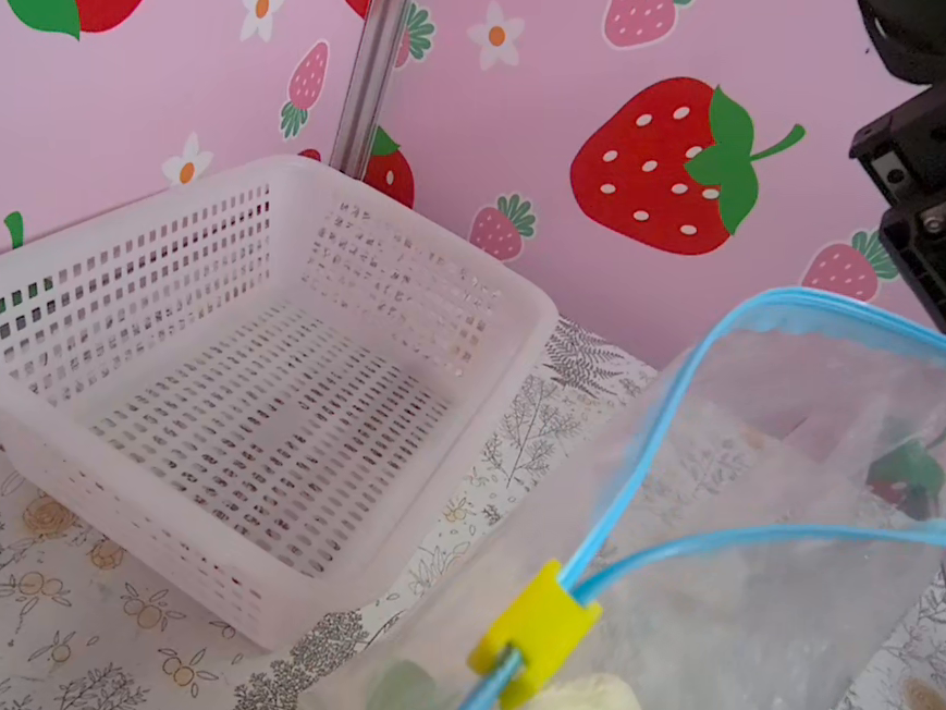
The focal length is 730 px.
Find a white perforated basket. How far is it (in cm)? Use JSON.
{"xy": [252, 358], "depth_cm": 56.3}
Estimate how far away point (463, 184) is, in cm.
86.0
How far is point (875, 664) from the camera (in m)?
0.552
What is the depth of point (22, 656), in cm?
35.2
